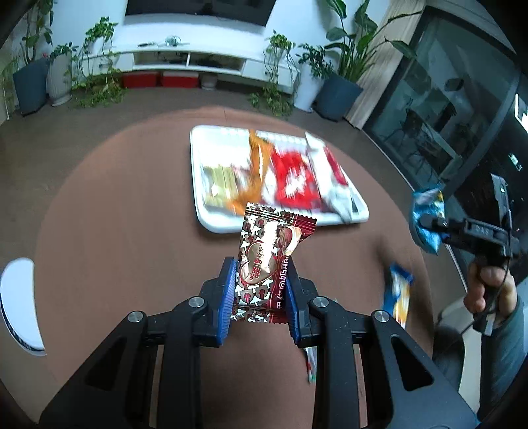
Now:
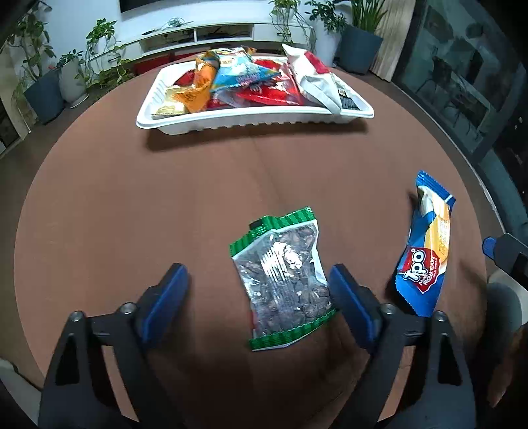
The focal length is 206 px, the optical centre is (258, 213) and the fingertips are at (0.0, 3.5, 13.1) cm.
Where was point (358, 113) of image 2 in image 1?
[360, 218]
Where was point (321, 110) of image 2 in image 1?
[336, 218]
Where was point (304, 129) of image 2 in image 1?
[320, 229]
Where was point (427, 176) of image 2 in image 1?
[397, 267]
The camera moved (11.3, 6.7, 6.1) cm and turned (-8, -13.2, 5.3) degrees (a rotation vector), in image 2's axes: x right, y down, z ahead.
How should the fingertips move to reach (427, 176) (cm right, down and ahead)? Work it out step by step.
Match in image 1: (397, 267)
Lens distortion: too large to triangulate
Estimated depth ≈ 14.8 cm
Right of the camera ≈ 16.6 cm
Down from the camera ≈ -3.7 cm
Offset = (right, down, depth) − fingertips = (16.6, -3.7, 14.8) − (0.0, 3.5, 13.1) = (16.6, -7.2, 1.7) cm
Between the fingers? no
